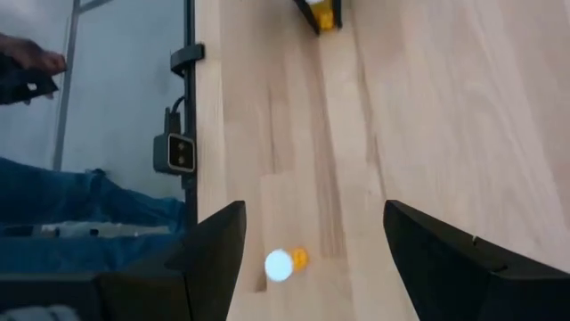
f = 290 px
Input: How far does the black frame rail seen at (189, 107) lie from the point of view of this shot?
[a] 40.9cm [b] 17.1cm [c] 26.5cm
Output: a
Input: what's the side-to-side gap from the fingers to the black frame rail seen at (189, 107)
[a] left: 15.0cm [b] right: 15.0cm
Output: a
